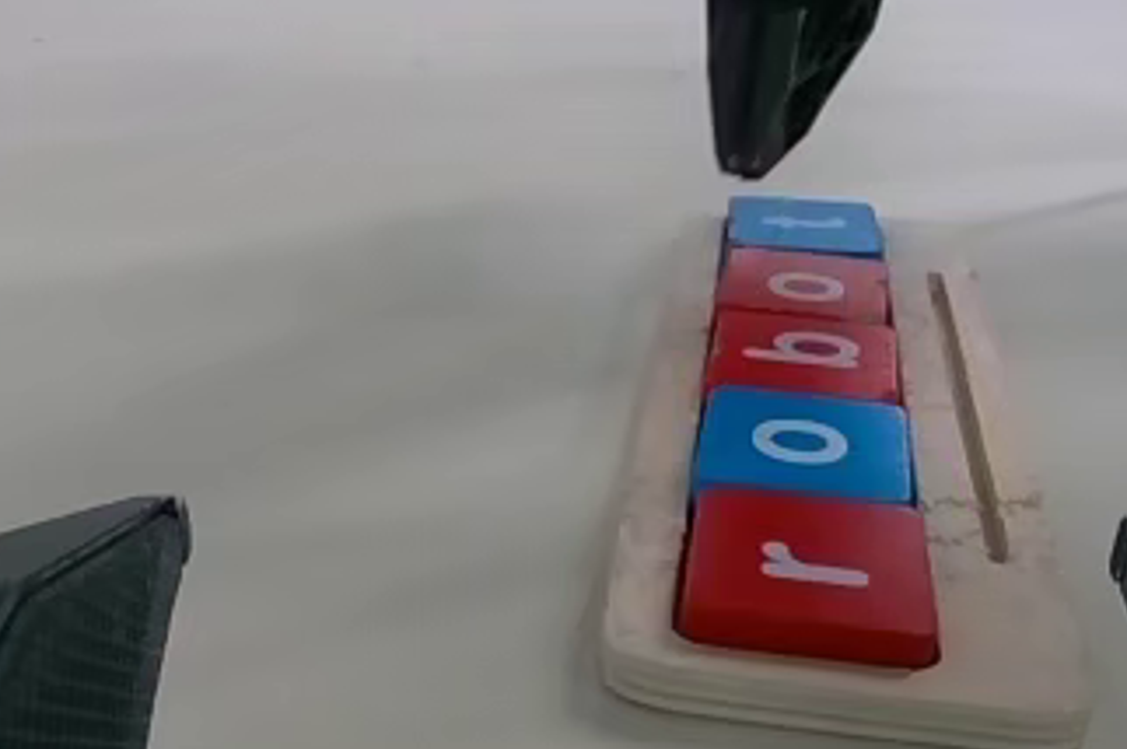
the red block at (789, 575) grasp width (m): 0.03
proximity winner the blue block at (775, 442) vs the red block at (789, 575): red block
